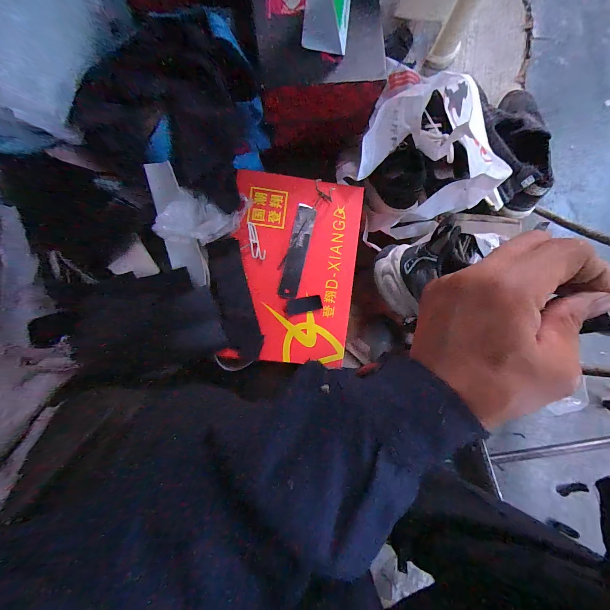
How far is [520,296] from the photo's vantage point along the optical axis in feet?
0.48

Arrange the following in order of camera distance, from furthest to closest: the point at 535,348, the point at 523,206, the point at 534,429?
1. the point at 534,429
2. the point at 523,206
3. the point at 535,348

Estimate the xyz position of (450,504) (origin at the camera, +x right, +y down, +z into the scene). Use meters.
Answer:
(0.210, 0.287, 0.411)

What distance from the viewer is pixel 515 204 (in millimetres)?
559

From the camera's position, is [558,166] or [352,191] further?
[558,166]

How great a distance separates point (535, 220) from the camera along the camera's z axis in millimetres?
567

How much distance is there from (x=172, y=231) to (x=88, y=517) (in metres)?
0.34

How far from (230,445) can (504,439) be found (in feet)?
1.93

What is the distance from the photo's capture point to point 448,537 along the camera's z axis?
0.39 metres

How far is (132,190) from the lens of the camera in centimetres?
45.1

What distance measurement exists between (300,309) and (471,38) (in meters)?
0.67

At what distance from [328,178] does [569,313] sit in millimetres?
421

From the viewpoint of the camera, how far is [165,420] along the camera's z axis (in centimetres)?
38.3

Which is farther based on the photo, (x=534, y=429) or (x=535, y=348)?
(x=534, y=429)

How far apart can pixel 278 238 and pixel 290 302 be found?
10.8 centimetres

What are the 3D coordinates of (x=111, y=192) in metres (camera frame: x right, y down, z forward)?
(-0.282, -0.165, 0.416)

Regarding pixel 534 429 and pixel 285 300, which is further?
pixel 534 429

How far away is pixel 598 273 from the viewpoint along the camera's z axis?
158 mm

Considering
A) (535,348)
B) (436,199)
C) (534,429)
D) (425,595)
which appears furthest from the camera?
(534,429)

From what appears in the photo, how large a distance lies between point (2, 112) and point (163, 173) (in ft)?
0.50

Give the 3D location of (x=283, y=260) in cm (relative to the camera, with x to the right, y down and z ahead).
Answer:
(-3.6, -7.5, 48.0)

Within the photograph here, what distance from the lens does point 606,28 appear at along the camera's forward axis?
2.055ft

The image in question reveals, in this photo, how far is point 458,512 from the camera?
40.3 cm
